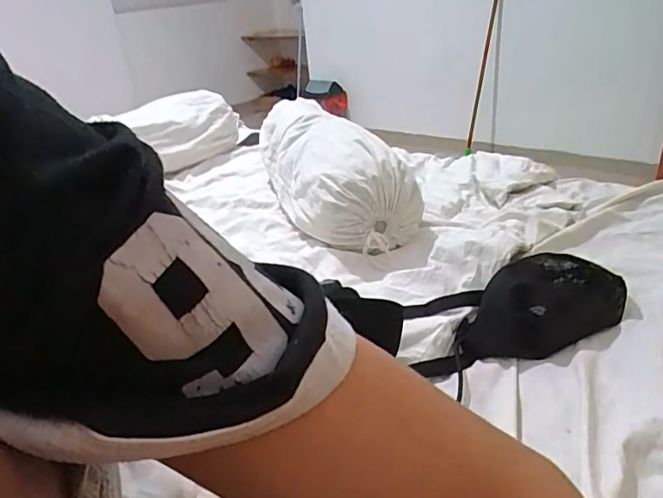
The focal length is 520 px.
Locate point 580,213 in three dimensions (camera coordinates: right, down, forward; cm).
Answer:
(49.8, -7.1, 103.3)

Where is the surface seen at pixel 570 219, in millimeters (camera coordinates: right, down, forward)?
(461, -57, 998)

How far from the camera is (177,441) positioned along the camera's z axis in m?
0.135

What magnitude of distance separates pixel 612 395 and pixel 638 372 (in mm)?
65

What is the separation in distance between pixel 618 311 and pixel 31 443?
79.7 centimetres

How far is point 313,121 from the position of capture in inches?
44.92

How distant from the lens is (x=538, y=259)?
78.1 cm

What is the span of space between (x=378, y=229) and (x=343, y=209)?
0.070 m

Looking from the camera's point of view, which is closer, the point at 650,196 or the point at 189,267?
the point at 189,267

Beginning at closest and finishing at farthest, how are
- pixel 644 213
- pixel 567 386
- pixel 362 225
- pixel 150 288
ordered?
pixel 150 288, pixel 567 386, pixel 362 225, pixel 644 213

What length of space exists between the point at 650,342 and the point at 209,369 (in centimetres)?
70.5

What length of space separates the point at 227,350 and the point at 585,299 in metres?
0.717

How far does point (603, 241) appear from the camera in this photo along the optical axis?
3.209 feet

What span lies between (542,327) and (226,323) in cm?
63.6

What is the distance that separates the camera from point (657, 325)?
722 millimetres

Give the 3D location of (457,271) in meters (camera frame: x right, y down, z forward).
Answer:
(0.206, 0.037, 0.845)

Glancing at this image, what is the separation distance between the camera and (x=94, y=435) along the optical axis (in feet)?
0.425

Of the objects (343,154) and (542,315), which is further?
(343,154)

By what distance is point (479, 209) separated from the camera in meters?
1.138

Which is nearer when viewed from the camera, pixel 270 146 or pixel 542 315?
pixel 542 315

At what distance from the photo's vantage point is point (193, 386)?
5.83 inches

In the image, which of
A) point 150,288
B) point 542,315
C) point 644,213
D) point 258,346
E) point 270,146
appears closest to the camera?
point 150,288

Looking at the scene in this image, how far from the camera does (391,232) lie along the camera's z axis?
0.914 meters
